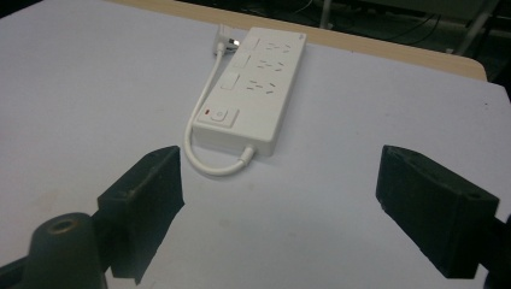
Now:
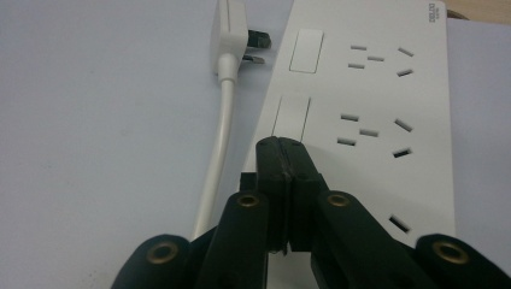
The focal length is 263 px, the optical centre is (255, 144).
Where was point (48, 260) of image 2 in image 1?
[137, 105]
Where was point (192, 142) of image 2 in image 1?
[201, 75]
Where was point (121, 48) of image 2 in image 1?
[169, 43]
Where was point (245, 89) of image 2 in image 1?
[226, 60]
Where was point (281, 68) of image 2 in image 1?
[241, 47]
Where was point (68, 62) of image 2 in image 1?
[142, 46]
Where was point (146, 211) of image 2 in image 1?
[180, 93]
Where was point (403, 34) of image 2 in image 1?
[288, 41]
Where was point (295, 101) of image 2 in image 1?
[244, 56]
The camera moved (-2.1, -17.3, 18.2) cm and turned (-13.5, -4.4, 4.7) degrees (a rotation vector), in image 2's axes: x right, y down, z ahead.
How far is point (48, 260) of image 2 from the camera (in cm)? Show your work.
In image 1: (137, 105)
Lens distortion: small
Corrected for the turn = (137, 105) rotated by (13.5, 4.4, -4.7) degrees = (149, 50)
Parallax in y = 50 - 260 = -210 px
Pixels from centre = 50 - 144 = -94 px
Depth = (focal length · move down - pixels from centre · move ahead) / parallax = (263 · (-17.3) - (-94) · 18.2) / (-210) = (-4549.9 - (-1710.8)) / (-210) = -2839.1 / (-210) = 13.5 cm
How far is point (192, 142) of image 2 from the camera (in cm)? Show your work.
In image 1: (201, 75)
Lens distortion: small
Corrected for the turn = (201, 75) rotated by (13.5, 4.4, -4.7) degrees = (209, 9)
Parallax in y = 9 - 142 = -133 px
Pixels from centre = 9 - 144 = -135 px
Depth = (focal length · move down - pixels from centre · move ahead) / parallax = (263 · (-17.3) - (-135) · 18.2) / (-133) = (-4549.9 - (-2457)) / (-133) = -2092.9 / (-133) = 15.7 cm
